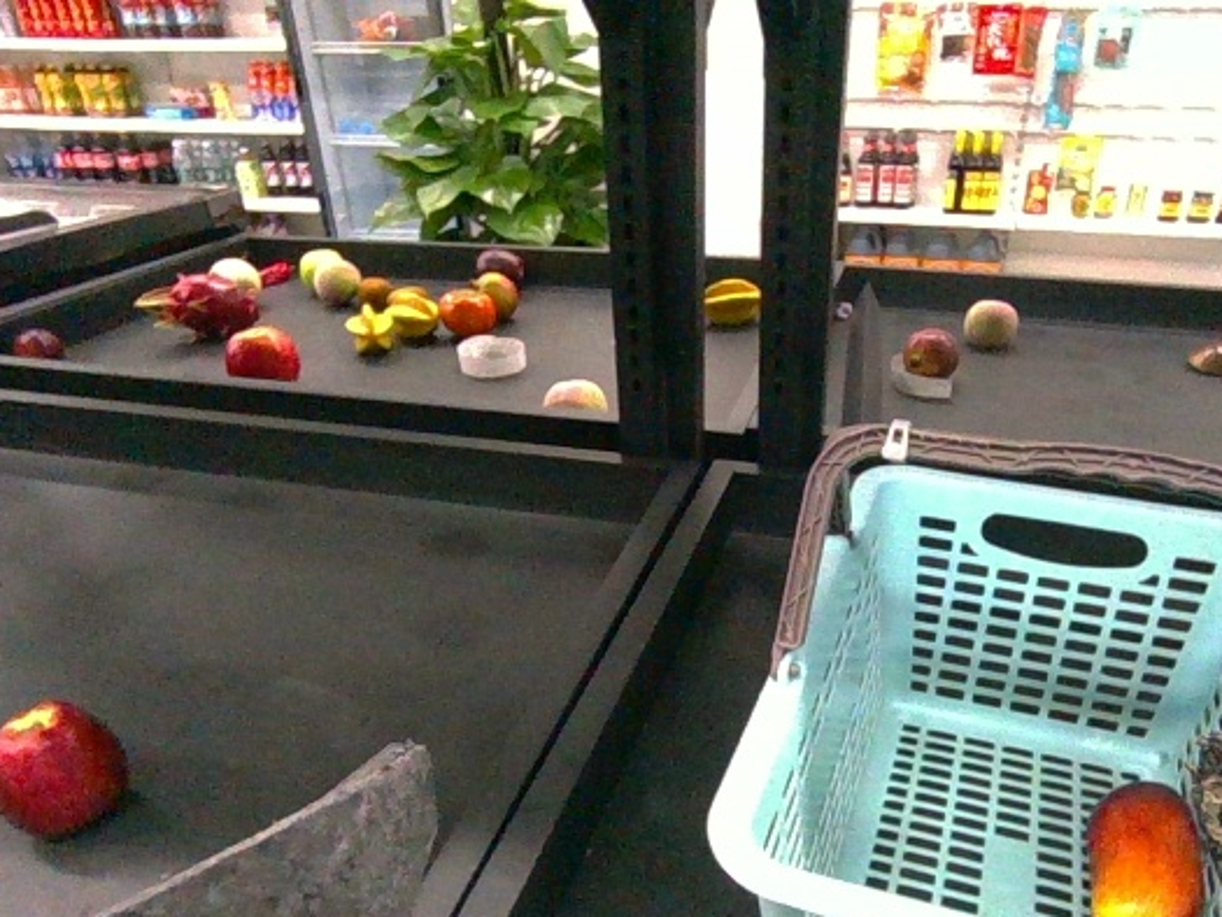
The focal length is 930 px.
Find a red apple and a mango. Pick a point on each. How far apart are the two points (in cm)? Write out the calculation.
Red apple: at (59, 771), depth ≈ 60.6 cm
Mango: at (1148, 864), depth ≈ 53.3 cm
Difference in the image plane ≈ 68.3 cm
Depth difference = 60.6 - 53.3 = 7.3 cm
Total distance = √(difference in the image plane² + depth difference²) = √(68.3² + 7.3²) = 68.7 cm
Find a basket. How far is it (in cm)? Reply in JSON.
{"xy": [946, 585], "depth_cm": 67.2}
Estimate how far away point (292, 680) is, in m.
0.776
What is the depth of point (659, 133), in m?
0.826
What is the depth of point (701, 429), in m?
0.996
